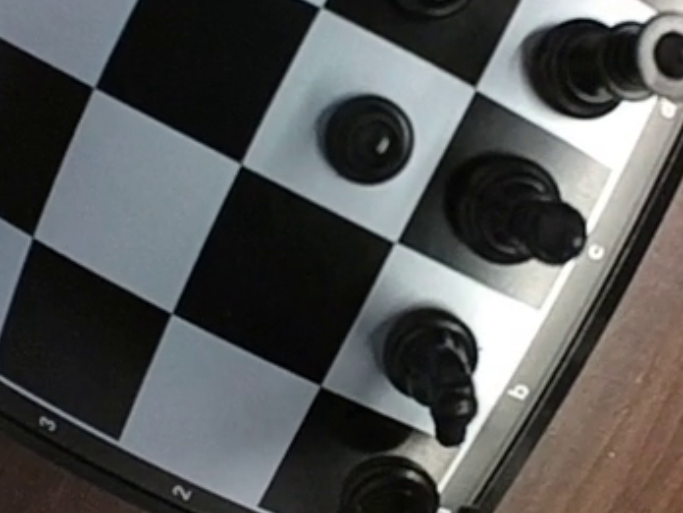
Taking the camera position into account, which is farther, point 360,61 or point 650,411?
point 650,411

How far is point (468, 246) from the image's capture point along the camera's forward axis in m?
0.118

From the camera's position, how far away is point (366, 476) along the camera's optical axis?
0.357 ft

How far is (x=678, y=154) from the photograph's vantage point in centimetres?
11.9

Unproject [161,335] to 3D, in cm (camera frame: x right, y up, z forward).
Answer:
(-3.5, -1.5, 12.4)

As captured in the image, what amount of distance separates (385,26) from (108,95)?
0.172 feet

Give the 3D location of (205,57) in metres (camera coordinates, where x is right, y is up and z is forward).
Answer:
(-0.025, 0.035, 0.113)

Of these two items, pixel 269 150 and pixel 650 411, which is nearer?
pixel 269 150

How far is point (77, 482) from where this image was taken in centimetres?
14.9

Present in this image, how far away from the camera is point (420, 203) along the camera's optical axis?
0.390 feet

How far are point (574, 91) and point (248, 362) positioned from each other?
78 mm

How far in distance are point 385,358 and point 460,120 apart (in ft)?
0.151

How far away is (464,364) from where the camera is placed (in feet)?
0.353

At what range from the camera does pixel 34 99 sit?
4.52 inches

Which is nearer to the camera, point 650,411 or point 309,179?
point 309,179

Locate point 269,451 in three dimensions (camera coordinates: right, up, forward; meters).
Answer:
(-0.015, -0.039, 0.129)

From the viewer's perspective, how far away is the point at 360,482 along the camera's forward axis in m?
0.108

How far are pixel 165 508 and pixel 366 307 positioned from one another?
2.45 inches

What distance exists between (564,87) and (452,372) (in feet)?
0.171

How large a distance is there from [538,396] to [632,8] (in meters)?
0.079

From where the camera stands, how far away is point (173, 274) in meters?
0.122
